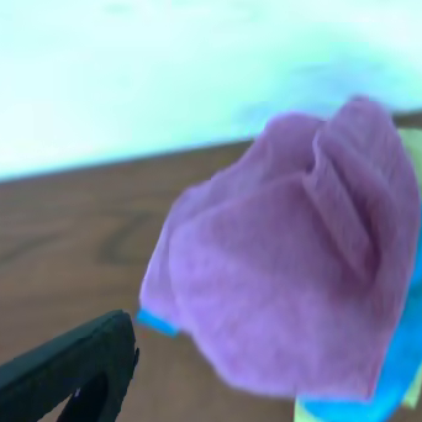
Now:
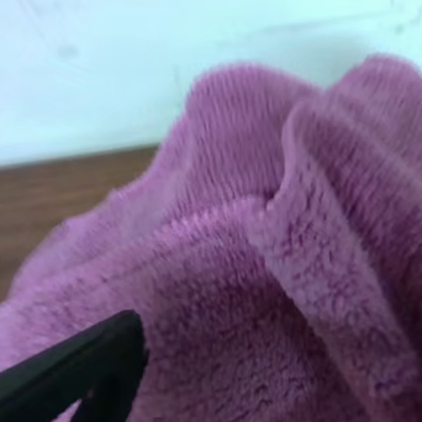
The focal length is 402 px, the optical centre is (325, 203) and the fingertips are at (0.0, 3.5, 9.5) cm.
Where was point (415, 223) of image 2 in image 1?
[367, 182]
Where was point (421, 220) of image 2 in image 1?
[370, 181]
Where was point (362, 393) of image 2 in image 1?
[344, 252]
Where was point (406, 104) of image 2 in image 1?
[371, 127]
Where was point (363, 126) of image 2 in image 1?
[347, 140]
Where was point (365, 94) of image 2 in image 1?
[350, 122]
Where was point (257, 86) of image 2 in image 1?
[299, 124]
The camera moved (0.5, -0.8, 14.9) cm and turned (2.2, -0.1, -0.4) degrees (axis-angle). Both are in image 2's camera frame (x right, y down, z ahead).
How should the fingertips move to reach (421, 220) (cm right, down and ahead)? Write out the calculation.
In image 1: (370, 181)
Lens distortion: small
Corrected for the turn = (370, 181) rotated by (-2.2, 0.1, 0.4) degrees = (371, 197)
Parallax in x = 371 − 421 = -50 px
Pixels from centre = 371 − 325 = 46 px
Depth = (focal length × move right − pixels from centre × move ahead) / parallax = (402 × 0.5 − 46 × 14.9) / (-50) = (201 − 685.4) / (-50) = -484.4 / (-50) = 9.7 cm
Right of the camera = (x − centre x) × depth / focal length = (421 − 325) × 9.7 / 402 = 2.3 cm
Down from the camera = (y − centre y) × depth / focal length = (220 − 203) × 9.7 / 402 = 0.4 cm
Offset = (right, down, depth) − fingertips = (2.3, 0.4, 9.7) − (0.0, 3.5, 9.5) = (2.3, -3.1, 0.2) cm
If I closed now, would that point be between the fingertips? no
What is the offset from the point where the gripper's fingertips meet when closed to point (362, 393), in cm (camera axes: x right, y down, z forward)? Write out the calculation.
In image 1: (344, 252)
Lens distortion: small
Corrected for the turn = (344, 252) rotated by (-2.2, 0.1, 0.4) degrees = (344, 268)
Parallax in y = 268 − 393 = -125 px
Pixels from centre = 268 − 203 = 65 px
Depth = (focal length × move down − pixels from centre × move ahead) / parallax = (402 × (-0.8) − 65 × 14.9) / (-125) = (-321.6 − 968.5) / (-125) = -1290.1 / (-125) = 10.3 cm
Right of the camera = (x − centre x) × depth / focal length = (362 − 325) × 10.3 / 402 = 0.9 cm
Down from the camera = (y − centre y) × depth / focal length = (393 − 203) × 10.3 / 402 = 4.9 cm
Offset = (right, down, depth) − fingertips = (0.9, 4.9, 10.3) − (0.0, 3.5, 9.5) = (0.9, 1.4, 0.8) cm
If I closed now, would that point be between the fingertips? maybe
